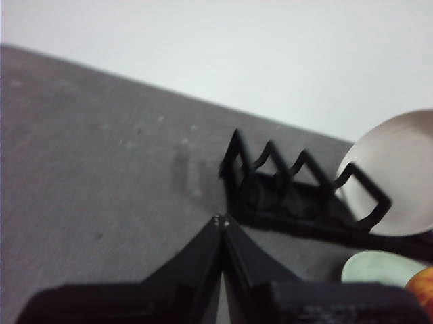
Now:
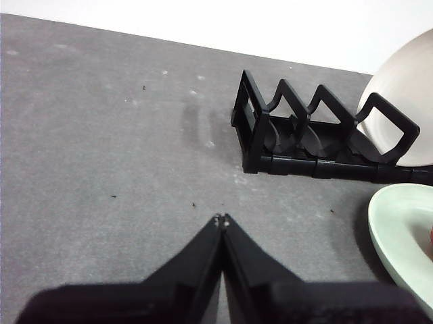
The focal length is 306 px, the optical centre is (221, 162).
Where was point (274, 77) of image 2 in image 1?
[261, 135]
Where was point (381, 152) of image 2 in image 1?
[356, 219]
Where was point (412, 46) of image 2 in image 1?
[387, 124]
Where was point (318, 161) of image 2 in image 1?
[299, 221]
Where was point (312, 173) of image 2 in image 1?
[292, 232]
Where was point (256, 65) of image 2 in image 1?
[247, 121]
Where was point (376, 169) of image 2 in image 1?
[351, 235]
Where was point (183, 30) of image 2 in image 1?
[182, 82]
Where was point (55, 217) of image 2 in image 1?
[39, 252]
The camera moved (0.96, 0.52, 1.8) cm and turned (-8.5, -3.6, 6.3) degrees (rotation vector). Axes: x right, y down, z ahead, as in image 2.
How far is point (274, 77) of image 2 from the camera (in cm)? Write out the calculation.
In image 1: (261, 135)
Lens distortion: small
Corrected for the turn = (261, 135) rotated by (8.5, 3.6, -6.3) degrees = (276, 82)
Parallax in y = 82 - 77 = 5 px, too small to triangulate
Depth by eye ≈ 63.3 cm
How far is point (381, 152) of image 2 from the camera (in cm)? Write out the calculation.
In image 1: (356, 219)
Lens distortion: small
Corrected for the turn = (356, 219) rotated by (8.5, 3.6, -6.3) degrees = (381, 158)
Parallax in y = 158 - 152 = 6 px, too small to triangulate
Depth by eye ≈ 41.2 cm
